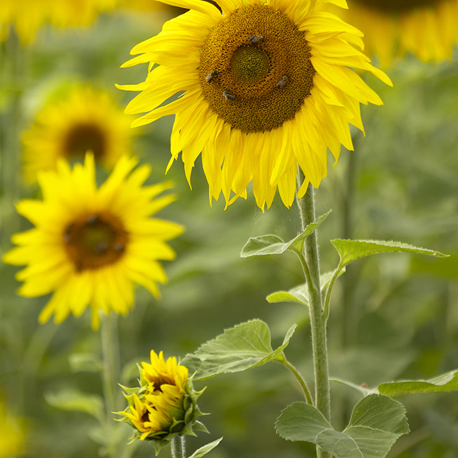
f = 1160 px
The camera is separated from the green leaf at pixel (235, 350) by 80.4 cm.
The surface at (66, 130) lies at roughly 152.4 cm from the camera.
The range from the camera to the sunflower bud is 76.9 cm.
